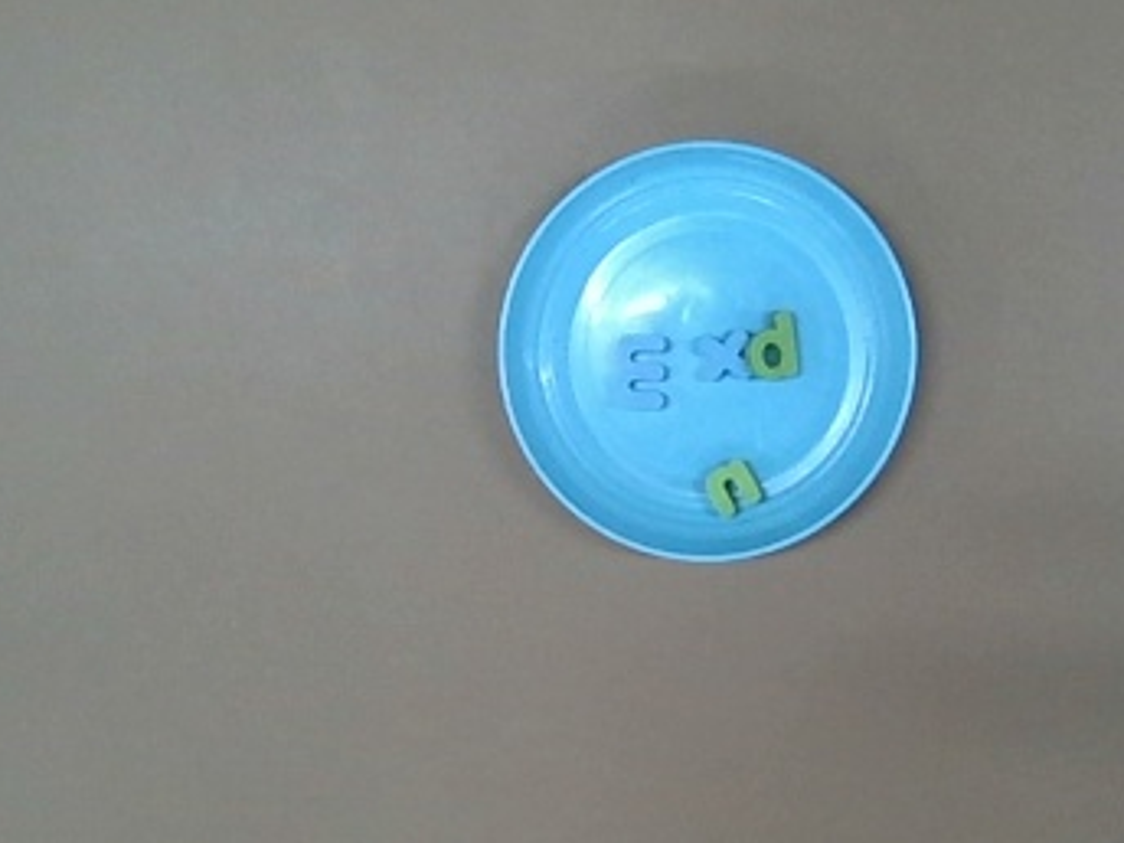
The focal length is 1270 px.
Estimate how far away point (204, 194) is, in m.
0.629
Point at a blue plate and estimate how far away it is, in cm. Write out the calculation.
Location: (704, 331)
Opposite edges: (709, 142), (709, 560)
Size in pixels = 560 - 142 = 418 px
True size: about 19.9 cm
Distance = focal length * true size / size in pixels = 1270 * 19.9 / 418 = 60.5 cm
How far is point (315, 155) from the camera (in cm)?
62.4
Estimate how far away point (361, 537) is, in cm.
64.8
